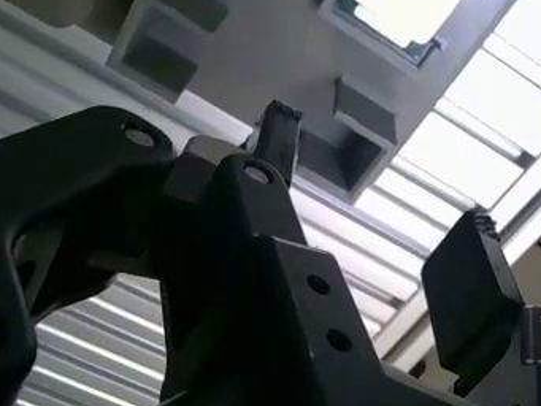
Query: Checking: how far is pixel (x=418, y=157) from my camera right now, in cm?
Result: 32.9 cm
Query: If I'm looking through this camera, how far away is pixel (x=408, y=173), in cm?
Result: 33.6 cm
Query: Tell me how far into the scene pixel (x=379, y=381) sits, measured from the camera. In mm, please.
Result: 75 mm
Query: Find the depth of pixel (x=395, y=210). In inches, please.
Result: 13.7 in
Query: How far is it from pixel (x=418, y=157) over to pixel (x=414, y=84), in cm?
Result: 4.5 cm
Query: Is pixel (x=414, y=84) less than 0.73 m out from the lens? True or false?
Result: True
